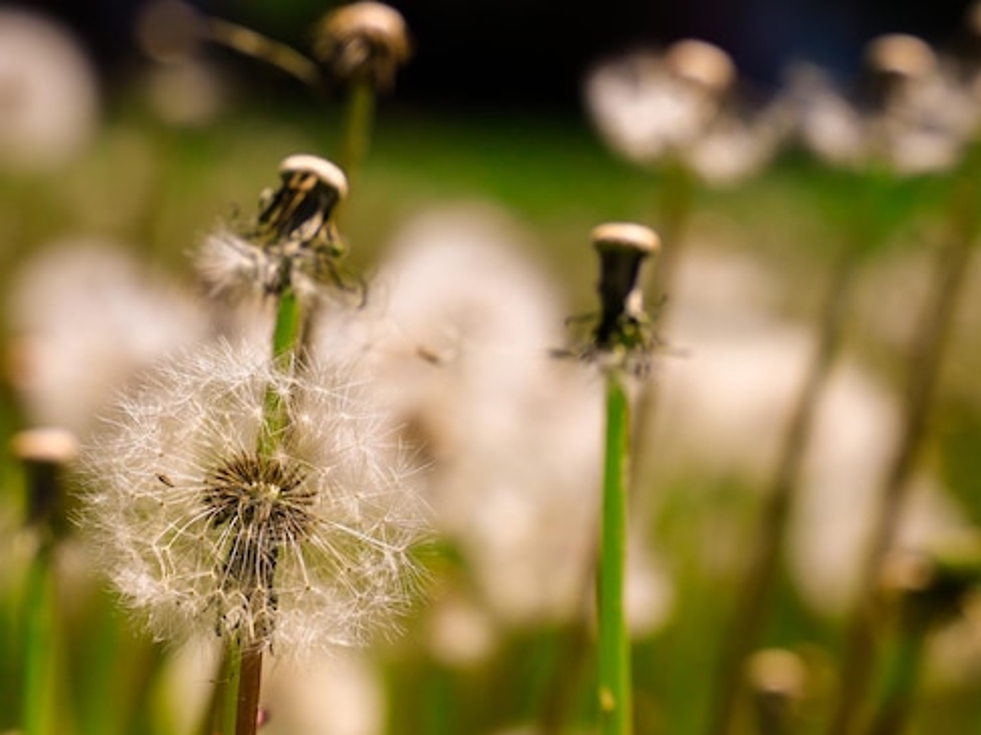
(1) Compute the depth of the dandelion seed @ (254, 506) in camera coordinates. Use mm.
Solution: It's roughly 334 mm from the lens.
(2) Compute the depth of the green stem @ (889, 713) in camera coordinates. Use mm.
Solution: It's roughly 468 mm from the lens.
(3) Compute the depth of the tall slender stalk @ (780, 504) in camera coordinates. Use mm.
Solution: It's roughly 505 mm from the lens.
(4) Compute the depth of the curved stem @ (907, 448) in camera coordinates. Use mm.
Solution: It's roughly 510 mm from the lens.
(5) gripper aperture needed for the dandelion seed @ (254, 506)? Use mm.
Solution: That'd be about 43 mm.
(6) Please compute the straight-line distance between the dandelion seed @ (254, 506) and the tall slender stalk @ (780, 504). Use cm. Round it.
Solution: I get 19 cm.
